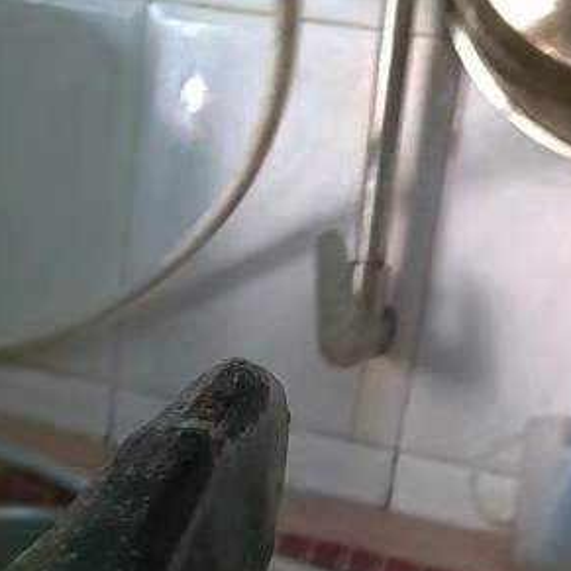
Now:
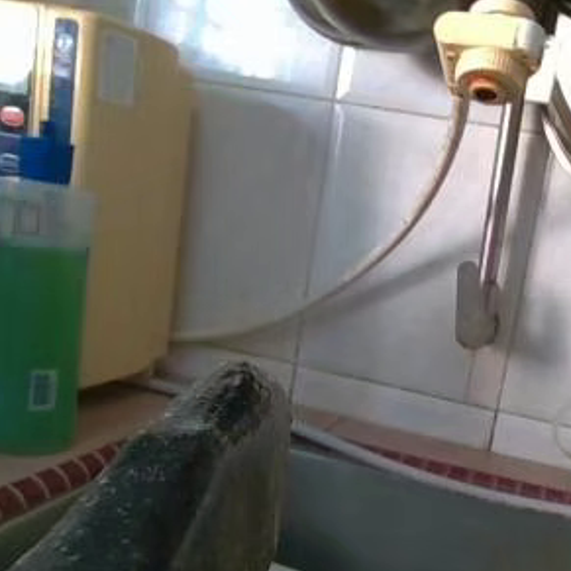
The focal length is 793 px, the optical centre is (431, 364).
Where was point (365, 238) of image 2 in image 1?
[195, 200]
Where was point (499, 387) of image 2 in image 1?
[399, 416]
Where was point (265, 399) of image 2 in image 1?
on the gripper
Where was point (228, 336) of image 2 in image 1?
[15, 347]
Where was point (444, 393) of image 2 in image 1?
[321, 425]
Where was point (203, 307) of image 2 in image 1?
out of view
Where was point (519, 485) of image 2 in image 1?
out of view
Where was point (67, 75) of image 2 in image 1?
out of view
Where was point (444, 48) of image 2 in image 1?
out of view
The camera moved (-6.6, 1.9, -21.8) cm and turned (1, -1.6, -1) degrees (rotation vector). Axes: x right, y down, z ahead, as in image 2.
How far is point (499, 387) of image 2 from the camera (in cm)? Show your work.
Same point in image 1: (399, 416)
Lens distortion: small
With the camera's turn undone = (399, 416) rotated by (-1, 1.6, 1) degrees = (420, 429)
Shift in x = 420 - 499 = -79 px
Pixels from centre = 420 - 431 = -11 px
Depth = (focal length * move right - pixels from centre * move ahead) / shift = (793 * (-6.6) - (-11) * (-21.8)) / (-79) = (-5233.8 - 239.8) / (-79) = -5473.6 / (-79) = 69.3 cm
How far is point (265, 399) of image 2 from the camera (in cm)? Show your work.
Same point in image 1: it moves with the camera, so can't triangulate
Depth by eye ~ 9.2 cm
